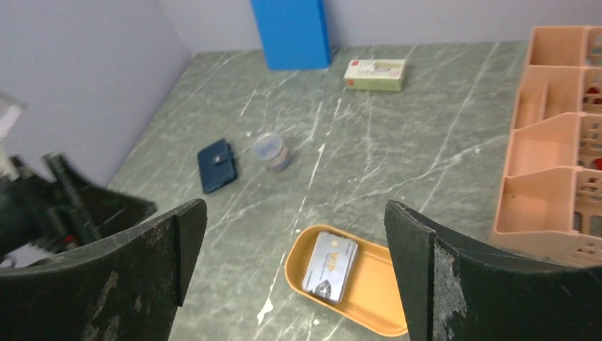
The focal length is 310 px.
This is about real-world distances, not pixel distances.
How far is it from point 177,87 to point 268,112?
34.2cm

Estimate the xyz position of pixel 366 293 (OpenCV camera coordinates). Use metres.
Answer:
(0.084, 0.174, 0.431)

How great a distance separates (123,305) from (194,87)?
82.6 cm

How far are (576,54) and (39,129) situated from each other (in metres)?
0.958

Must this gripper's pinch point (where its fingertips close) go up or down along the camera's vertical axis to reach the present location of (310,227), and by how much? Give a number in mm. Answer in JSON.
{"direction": "down", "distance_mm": 69}

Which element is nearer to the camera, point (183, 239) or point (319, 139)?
point (183, 239)

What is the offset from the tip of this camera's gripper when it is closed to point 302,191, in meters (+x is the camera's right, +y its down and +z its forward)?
(-0.002, 0.021, 0.403)

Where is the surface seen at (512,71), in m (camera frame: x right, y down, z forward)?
(0.367, -0.173, 0.542)

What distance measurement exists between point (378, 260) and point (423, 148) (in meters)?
0.205

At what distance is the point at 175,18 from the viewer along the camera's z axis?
2.778 ft

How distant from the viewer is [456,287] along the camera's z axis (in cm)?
7.8

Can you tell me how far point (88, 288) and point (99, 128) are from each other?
2.602 feet

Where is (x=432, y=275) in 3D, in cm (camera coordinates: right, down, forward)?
(3.8, 3.2, 9.3)

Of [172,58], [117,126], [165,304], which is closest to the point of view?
[165,304]

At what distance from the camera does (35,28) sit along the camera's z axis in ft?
1.932

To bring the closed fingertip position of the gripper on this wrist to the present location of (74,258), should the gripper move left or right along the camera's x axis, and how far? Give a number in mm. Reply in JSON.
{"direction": "left", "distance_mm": 54}

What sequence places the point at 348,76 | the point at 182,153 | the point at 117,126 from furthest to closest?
the point at 117,126
the point at 182,153
the point at 348,76

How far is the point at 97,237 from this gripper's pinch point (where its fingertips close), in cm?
24.3

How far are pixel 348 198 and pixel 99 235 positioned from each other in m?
0.351

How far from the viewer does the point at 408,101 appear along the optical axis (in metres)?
0.579

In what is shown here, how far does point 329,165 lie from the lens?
562mm

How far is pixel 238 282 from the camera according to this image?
0.503m

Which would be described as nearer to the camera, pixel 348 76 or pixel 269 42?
pixel 348 76

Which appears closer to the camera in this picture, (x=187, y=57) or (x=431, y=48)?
(x=431, y=48)

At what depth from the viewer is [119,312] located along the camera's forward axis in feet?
0.265

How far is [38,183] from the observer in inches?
10.94

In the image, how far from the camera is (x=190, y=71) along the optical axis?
0.874 m
